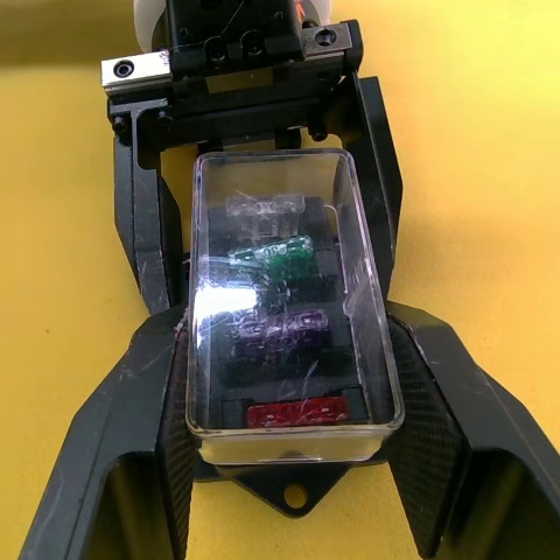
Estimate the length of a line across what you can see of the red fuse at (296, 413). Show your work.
Real span ≈ 1.7 cm
Endpoints: (247, 418), (347, 409)
Apparent span = √((347 − 247)² + (418 − 409)²) = 100 px
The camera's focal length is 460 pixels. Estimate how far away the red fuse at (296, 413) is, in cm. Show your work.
Distance from the camera = focal length × real span / apparent span = 460 × 1.7 / 100 = 7.8 cm
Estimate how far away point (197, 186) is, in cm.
10.7
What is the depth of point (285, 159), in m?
0.110
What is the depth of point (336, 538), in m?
0.106
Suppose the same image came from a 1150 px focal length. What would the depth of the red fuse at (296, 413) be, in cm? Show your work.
Distance from the camera = focal length × real span / apparent span = 1150 × 1.7 / 100 = 19.6 cm
